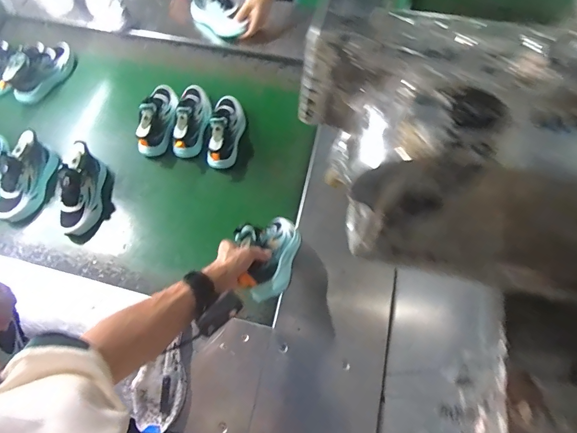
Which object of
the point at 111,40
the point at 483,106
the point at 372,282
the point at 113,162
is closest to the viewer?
the point at 483,106

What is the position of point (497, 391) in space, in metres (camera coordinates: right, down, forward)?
(0.210, 0.178, 0.394)

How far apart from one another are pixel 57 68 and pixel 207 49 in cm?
45.2

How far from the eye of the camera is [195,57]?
1148 millimetres

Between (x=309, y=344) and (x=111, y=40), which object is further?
(x=111, y=40)

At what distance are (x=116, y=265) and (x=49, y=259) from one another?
17.1cm

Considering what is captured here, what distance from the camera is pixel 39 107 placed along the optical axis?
103.5cm

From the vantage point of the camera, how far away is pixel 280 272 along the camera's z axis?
672 mm

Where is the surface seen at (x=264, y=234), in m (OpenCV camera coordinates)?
(-0.049, 0.035, 0.707)

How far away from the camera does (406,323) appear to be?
79.9 cm

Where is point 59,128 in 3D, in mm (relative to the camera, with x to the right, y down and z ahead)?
(-718, -274, 1092)

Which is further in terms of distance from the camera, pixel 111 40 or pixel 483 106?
pixel 111 40

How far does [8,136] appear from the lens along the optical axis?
101.4 cm

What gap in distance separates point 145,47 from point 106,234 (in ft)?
2.13

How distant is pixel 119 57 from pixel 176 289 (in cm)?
94.6

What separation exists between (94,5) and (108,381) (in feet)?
3.99

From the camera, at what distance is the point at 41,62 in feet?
3.29

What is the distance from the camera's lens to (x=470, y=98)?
0.25 meters

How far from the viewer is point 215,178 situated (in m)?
0.96

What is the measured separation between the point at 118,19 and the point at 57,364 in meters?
1.11

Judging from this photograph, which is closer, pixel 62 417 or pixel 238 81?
pixel 62 417

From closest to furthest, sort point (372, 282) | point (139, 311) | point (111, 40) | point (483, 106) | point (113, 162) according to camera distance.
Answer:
1. point (483, 106)
2. point (139, 311)
3. point (372, 282)
4. point (113, 162)
5. point (111, 40)

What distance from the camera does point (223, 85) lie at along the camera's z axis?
46.00 inches
